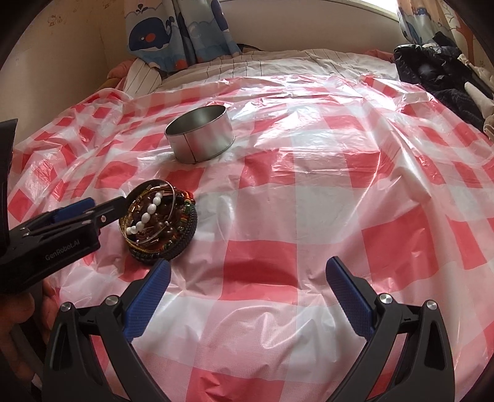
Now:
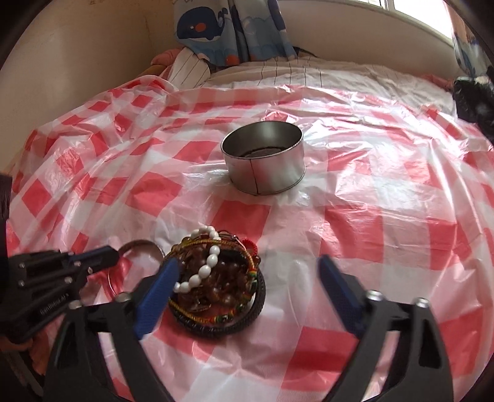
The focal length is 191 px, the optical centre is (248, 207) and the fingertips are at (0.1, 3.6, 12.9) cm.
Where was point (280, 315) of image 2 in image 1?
[211, 237]
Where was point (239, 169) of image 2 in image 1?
[178, 145]
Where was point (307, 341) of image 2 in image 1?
[234, 252]
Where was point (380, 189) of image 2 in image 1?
[296, 137]
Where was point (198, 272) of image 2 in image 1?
[146, 211]
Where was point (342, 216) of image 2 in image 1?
[257, 159]
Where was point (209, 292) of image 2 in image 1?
[156, 227]
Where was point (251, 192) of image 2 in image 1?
[190, 162]
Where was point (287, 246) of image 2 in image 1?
[214, 188]
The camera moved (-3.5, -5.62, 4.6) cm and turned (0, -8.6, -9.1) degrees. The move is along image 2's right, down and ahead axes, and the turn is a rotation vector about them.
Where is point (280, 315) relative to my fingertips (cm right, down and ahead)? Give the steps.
In image 1: (211, 237)
Lens distortion: too large to triangulate
Depth by eye ≈ 12.0 cm
Right of the camera ≈ 2.3 cm
Down from the camera ≈ 7.7 cm
Offset = (right, down, depth) − fingertips = (2.3, 7.7, 12.0) − (0.1, 3.6, 12.9) = (2.2, 4.1, -0.9) cm
Between the fingers? no
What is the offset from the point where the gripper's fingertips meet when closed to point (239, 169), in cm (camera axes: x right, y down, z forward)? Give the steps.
In image 1: (178, 145)
Lens distortion: too large to triangulate
Depth by eye ≈ 20.2 cm
Right of the camera = (x − centre x) × depth ÷ focal length = (239 − 248) × 20.2 ÷ 191 = -1.0 cm
Down from the camera = (y − centre y) × depth ÷ focal length = (169 − 207) × 20.2 ÷ 191 = -4.0 cm
Offset = (right, down, depth) − fingertips = (-1.0, -4.0, 20.2) − (0.1, 3.6, 12.9) = (-1.1, -7.6, 7.3) cm
Between the fingers? no
